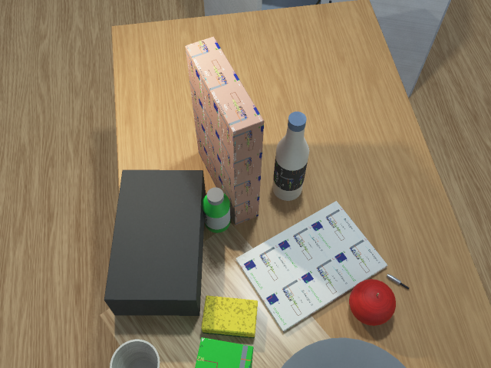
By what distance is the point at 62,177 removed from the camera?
1.804 metres

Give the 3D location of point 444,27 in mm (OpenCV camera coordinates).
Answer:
(807, -636, 2173)

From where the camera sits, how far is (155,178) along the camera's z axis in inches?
39.28

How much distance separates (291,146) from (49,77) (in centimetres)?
140.7

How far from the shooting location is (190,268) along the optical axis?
90.8 centimetres

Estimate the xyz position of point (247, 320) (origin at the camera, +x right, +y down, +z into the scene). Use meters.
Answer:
(0.003, 0.235, 0.923)

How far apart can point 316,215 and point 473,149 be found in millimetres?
1073

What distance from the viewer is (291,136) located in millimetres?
912

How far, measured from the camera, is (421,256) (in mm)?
1016

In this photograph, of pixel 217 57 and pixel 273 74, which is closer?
pixel 217 57

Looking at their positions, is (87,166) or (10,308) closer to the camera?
(10,308)

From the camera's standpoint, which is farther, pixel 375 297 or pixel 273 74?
pixel 273 74

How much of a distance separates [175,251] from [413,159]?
54.2 cm

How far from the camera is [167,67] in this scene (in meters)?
1.252

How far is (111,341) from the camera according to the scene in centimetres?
153.0

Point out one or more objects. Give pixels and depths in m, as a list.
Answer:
- bottle [216,210]: 0.968 m

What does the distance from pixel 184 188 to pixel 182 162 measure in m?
0.143

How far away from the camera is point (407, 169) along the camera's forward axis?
1.114 metres
